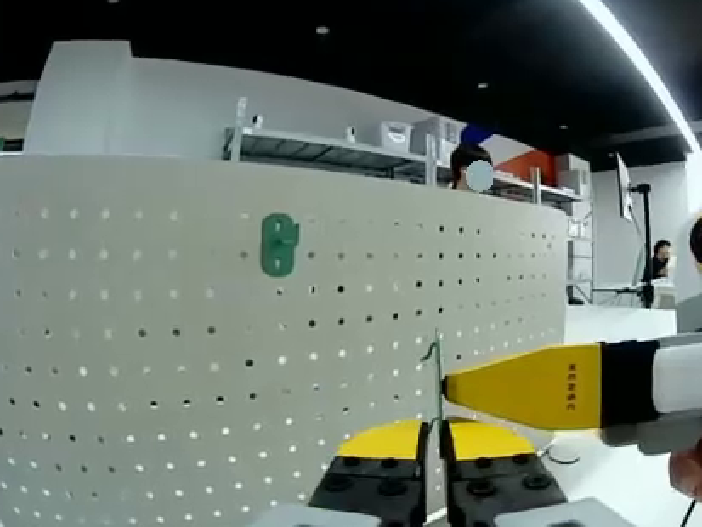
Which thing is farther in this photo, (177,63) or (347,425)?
(177,63)

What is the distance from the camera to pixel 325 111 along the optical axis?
9.568ft

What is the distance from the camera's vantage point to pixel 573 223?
3952 millimetres

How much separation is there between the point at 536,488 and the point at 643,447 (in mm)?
62

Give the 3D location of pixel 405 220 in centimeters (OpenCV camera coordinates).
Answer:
(4.7, -3.8, 31.0)

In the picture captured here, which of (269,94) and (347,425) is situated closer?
(347,425)

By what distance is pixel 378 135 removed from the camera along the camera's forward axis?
8.801 ft

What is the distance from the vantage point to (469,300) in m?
0.349

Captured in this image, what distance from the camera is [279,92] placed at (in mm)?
2711

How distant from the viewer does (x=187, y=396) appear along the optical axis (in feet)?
0.748

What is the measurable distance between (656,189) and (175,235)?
602.1 centimetres

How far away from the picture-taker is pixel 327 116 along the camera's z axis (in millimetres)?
2929

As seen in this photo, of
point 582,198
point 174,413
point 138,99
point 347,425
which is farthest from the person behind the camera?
point 582,198

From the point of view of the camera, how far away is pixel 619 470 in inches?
13.19

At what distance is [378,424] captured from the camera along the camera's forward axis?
0.301 meters

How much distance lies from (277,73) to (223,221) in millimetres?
2945

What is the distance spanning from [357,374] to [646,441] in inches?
9.21

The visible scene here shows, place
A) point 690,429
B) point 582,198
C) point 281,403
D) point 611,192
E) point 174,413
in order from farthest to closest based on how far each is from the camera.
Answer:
point 611,192, point 582,198, point 281,403, point 174,413, point 690,429

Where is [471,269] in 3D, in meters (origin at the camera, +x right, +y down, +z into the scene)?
(0.121, 0.006, 0.349)

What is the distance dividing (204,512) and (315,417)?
0.440ft

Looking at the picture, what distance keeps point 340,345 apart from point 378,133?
8.623 ft

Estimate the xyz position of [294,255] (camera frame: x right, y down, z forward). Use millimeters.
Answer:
(-42, -5, 265)

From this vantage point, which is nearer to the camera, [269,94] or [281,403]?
[281,403]
